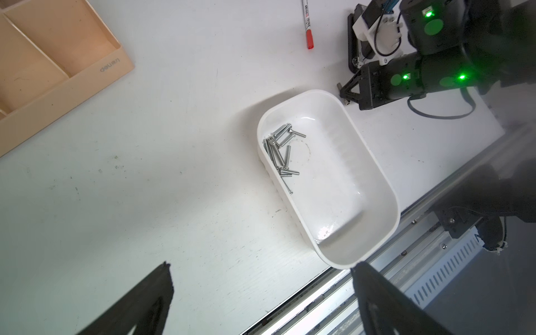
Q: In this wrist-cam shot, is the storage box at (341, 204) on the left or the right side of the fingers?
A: Right
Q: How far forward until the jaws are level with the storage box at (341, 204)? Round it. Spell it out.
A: Twenty-one centimetres
